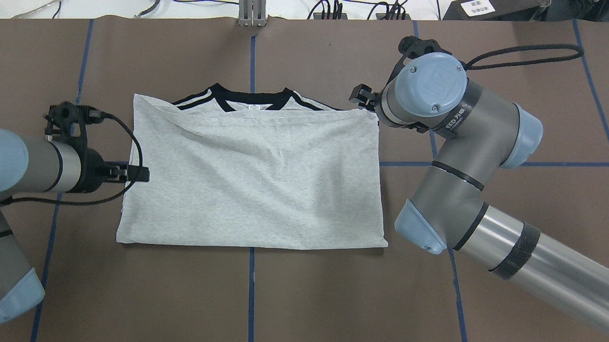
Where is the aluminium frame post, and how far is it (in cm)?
(251, 13), 99.1 cm
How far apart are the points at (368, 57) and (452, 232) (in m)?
0.609
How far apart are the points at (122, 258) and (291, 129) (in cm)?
45.1
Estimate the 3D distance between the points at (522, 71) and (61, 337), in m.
1.161
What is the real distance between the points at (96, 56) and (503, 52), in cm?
97.8
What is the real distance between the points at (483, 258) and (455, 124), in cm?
17.7
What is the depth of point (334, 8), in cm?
112.7
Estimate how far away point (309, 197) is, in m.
0.864
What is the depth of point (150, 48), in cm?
101.1
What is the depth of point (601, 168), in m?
0.904
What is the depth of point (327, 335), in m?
0.774
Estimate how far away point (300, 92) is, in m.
0.963
